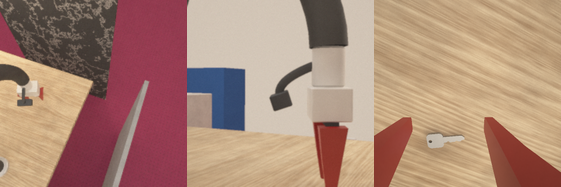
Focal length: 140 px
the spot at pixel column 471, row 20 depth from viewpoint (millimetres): 127
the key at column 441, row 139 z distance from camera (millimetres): 160
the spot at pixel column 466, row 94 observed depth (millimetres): 148
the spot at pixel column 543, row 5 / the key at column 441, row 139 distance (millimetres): 163
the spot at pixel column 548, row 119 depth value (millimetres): 166
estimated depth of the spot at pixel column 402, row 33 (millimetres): 125
